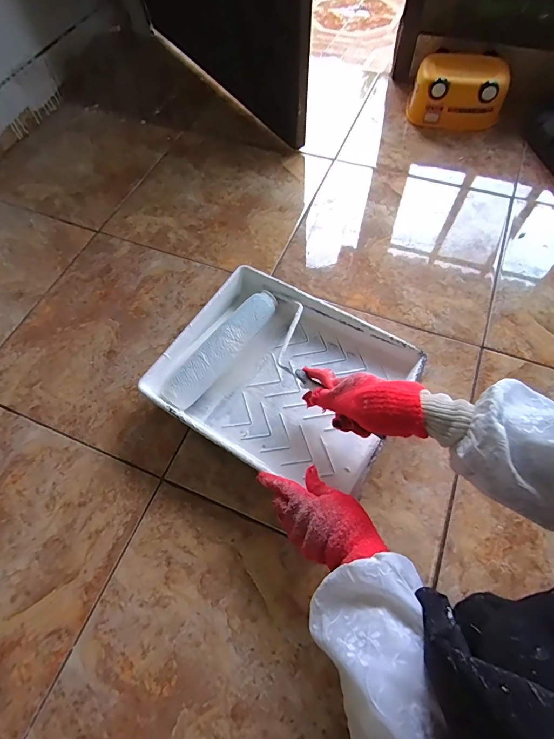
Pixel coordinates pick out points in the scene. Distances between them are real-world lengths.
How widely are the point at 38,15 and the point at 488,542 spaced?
1.491 meters

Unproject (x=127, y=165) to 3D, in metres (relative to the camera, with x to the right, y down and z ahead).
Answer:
(-0.367, -0.501, 0.895)

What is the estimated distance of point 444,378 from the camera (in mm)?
607

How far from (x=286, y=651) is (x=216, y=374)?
38.2 centimetres

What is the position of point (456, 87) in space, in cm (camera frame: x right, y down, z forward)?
(40.8, -64.1, 83.1)

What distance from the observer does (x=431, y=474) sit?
0.539m

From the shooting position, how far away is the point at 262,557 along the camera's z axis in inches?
19.84

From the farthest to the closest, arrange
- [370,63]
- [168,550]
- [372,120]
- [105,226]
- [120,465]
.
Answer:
1. [370,63]
2. [372,120]
3. [105,226]
4. [120,465]
5. [168,550]

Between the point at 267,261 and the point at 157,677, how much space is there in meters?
0.679

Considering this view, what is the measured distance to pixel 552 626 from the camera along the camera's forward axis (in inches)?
7.39

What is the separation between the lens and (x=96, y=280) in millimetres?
738

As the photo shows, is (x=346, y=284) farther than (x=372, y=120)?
No

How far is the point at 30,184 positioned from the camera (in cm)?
87.9

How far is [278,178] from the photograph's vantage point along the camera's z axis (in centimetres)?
85.3

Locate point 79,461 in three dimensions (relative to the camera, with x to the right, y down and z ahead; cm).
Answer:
(-31.1, 14.5, 57.4)

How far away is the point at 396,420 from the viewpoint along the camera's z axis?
403mm

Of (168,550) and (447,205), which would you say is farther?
(447,205)

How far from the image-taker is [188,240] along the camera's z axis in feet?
2.548

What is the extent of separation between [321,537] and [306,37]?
85.7 cm

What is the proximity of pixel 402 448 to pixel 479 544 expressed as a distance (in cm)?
15.7

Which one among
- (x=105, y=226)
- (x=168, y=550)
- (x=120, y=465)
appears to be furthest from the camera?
(x=105, y=226)

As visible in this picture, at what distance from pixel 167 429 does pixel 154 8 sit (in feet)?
4.126

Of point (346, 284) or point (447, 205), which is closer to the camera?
point (346, 284)
